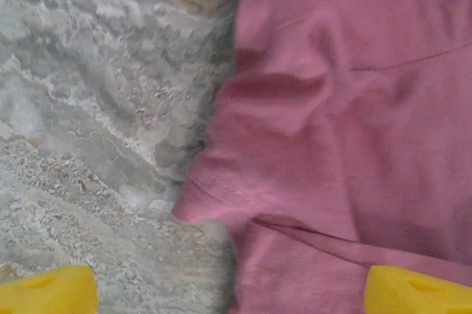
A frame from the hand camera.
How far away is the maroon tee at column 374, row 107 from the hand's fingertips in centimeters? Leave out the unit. 12.8
